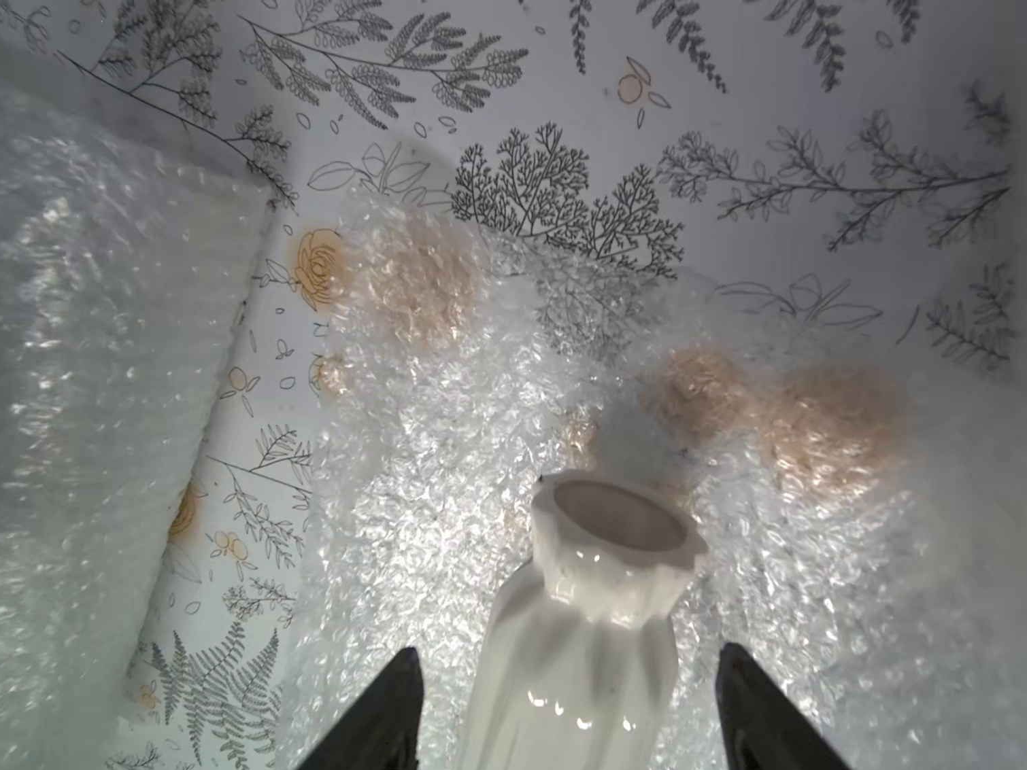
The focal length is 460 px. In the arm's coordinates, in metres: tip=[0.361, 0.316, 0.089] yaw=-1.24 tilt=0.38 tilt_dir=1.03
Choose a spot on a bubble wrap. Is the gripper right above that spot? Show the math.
Bubble wrap: pixel (79, 261)
Spot straight below the gripper: (588, 610)
Error right in the picture ≈ -0.144 m
Error up in the picture ≈ 0.081 m
Picture right, in the arm's axes = (cos(yaw), sin(yaw)) = (cos(-1.24), sin(-1.24)) = (0.325, -0.946)
Picture up, in the arm's axes = (-sin(yaw), cos(yaw)) = (0.946, 0.325)
Move = error right × picture right + error up × picture up = -0.144 × (0.325, -0.946) + 0.081 × (0.946, 0.325) = (0.030, 0.163) m
Target = tip + move = (0.361, 0.316) + (0.030, 0.163) = (0.391, 0.479) m
Length of the move = √(0.030² + 0.163²) = 0.166 m
Lined up (within 0.02 m)? 0.166 ≥ 0.02, so no
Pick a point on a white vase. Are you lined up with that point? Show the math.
White vase: pixel (574, 684)
Spot straight below the gripper: (588, 610)
Error right in the picture ≈ -0.002 m
Error up in the picture ≈ -0.016 m
Picture right, in the arm's axes = (cos(yaw), sin(yaw)) = (cos(-1.24), sin(-1.24)) = (0.325, -0.946)
Picture up, in the arm's axes = (-sin(yaw), cos(yaw)) = (0.946, 0.325)
Move = error right × picture right + error up × picture up = -0.002 × (0.325, -0.946) + (-0.016) × (0.946, 0.325) = (-0.016, -0.003) m
Target = tip + move = (0.361, 0.316) + (-0.016, -0.003) = (0.345, 0.313) m
Length of the move = √((-0.016)² + (-0.003)²) = 0.016 m
Lined up (within 0.02 m)? 0.016 < 0.02, so yes
